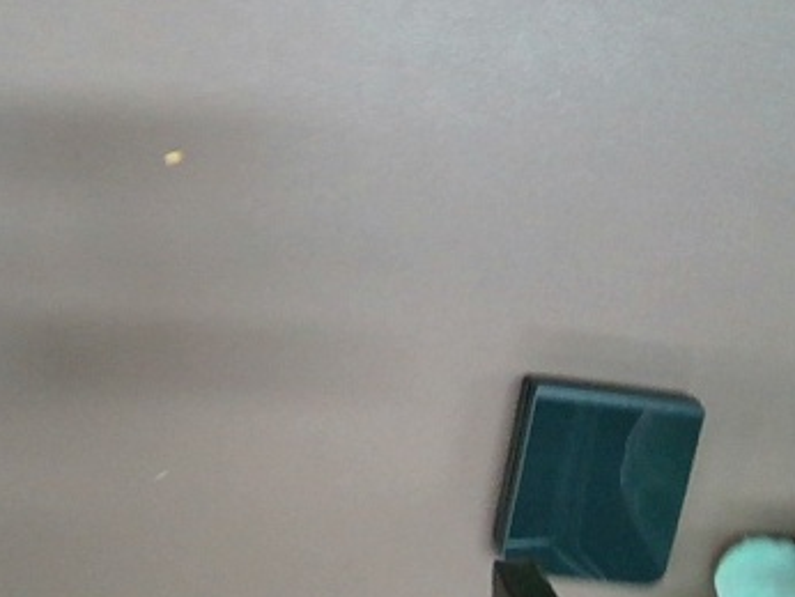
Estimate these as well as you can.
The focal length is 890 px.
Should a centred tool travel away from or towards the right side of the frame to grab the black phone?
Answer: Towards
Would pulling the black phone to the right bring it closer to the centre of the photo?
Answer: No
